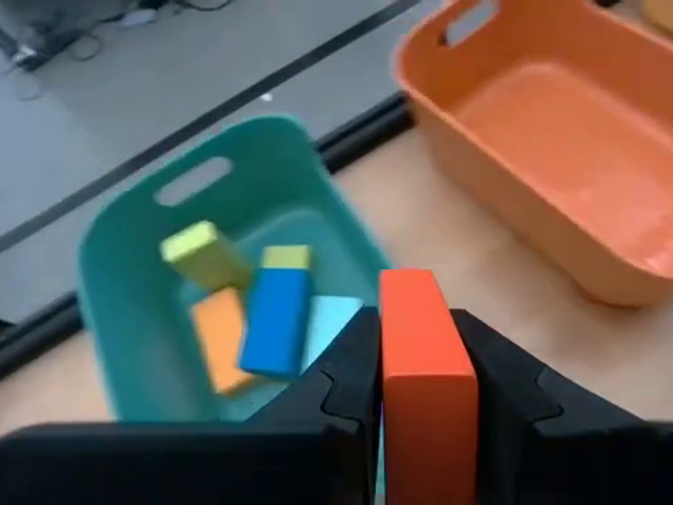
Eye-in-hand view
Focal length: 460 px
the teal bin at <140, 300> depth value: 27.8 centimeters.
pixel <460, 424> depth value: 7.0 centimeters.
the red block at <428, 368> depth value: 7.1 centimeters.
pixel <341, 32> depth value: 167.6 centimeters.
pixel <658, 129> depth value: 27.4 centimeters.
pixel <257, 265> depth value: 31.1 centimeters.
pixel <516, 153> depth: 29.7 centimeters.
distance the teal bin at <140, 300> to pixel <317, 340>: 10.9 centimeters.
